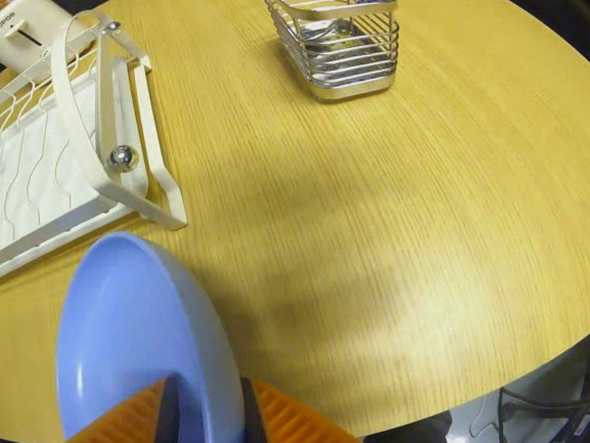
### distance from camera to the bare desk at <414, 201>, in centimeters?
21.2 cm

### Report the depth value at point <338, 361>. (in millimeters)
181 mm

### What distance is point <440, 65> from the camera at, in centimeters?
24.6 cm

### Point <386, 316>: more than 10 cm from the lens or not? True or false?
True

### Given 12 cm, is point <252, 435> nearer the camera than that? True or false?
True

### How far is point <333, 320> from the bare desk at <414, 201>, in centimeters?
10.1 cm

